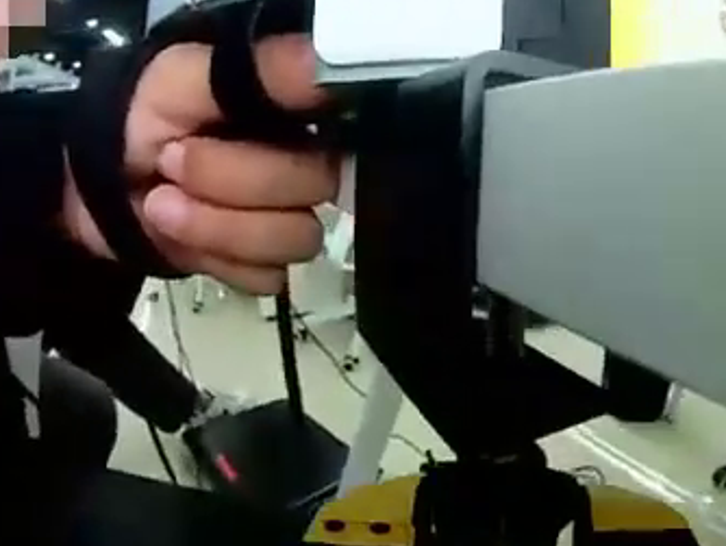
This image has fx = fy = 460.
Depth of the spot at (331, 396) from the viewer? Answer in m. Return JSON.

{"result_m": 1.463}

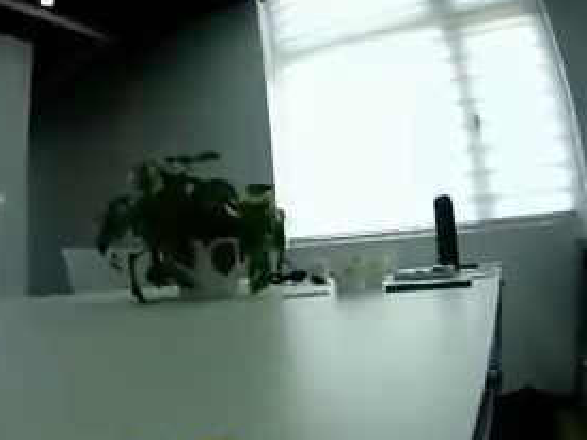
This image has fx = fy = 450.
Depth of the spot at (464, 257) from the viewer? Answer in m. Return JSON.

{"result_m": 2.081}

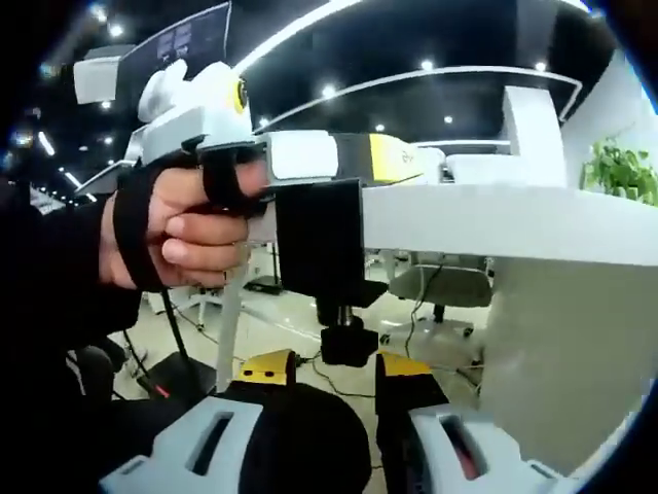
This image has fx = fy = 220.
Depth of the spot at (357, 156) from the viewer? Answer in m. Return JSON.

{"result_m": 0.106}

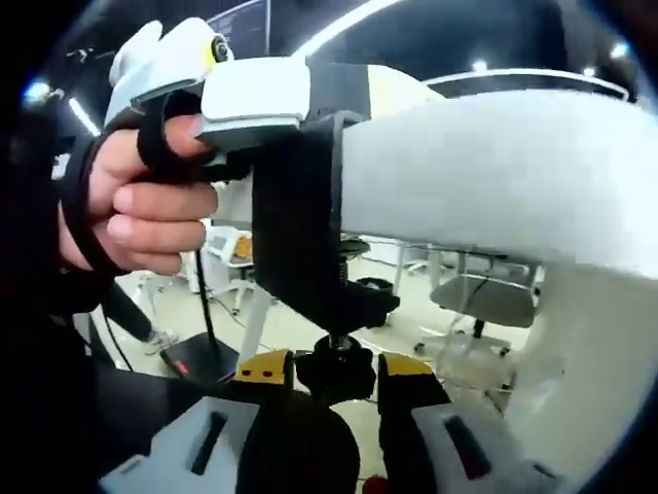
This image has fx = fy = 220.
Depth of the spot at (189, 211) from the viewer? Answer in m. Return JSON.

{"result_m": 0.084}

